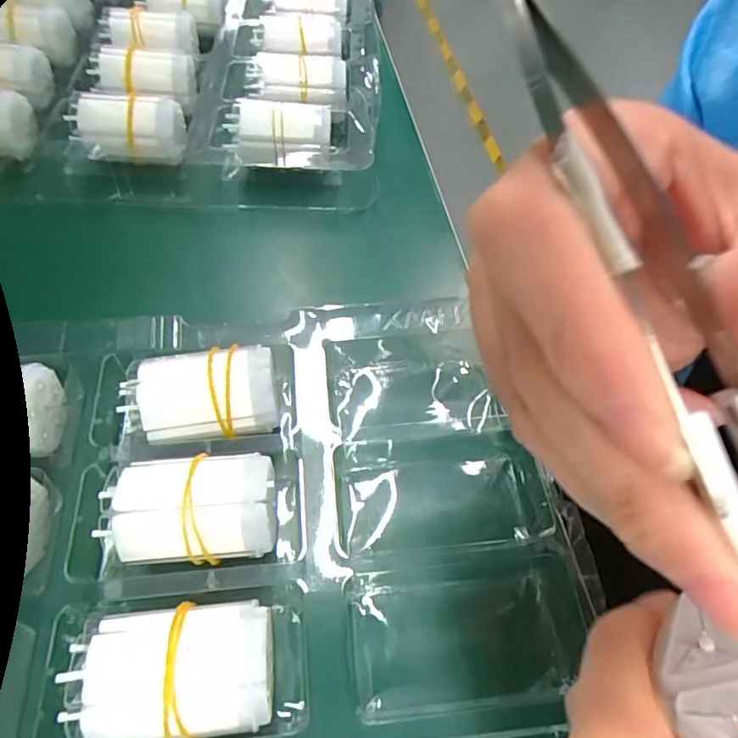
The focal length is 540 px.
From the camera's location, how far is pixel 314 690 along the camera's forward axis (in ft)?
0.649

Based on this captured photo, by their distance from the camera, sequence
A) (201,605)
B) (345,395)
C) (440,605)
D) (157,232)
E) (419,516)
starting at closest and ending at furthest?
(201,605), (440,605), (419,516), (345,395), (157,232)

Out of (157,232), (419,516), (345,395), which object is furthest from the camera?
(157,232)

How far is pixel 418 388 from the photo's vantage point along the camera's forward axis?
0.271 meters

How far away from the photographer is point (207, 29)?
0.403 m

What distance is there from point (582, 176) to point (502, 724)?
19.4cm

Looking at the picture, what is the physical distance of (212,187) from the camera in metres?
0.333

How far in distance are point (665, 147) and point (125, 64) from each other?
0.342 meters

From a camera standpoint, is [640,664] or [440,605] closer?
[640,664]

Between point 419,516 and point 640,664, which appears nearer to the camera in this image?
point 640,664

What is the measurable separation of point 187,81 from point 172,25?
5.5 cm

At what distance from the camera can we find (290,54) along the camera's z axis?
1.176 feet

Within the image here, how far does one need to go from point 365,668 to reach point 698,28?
323 millimetres

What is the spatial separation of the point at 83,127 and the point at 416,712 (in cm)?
34.5

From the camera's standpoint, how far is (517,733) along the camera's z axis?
19.2 centimetres

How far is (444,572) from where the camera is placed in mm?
221

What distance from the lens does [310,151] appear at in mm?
321

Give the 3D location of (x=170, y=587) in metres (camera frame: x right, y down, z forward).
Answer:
(-0.071, 0.078, 0.193)

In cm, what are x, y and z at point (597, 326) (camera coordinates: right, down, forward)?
(3.3, -0.6, 7.8)

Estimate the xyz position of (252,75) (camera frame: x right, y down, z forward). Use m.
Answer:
(-0.080, -0.201, 0.369)

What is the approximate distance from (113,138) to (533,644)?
34.0cm

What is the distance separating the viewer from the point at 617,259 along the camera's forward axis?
79 millimetres

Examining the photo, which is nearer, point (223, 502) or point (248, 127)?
point (223, 502)
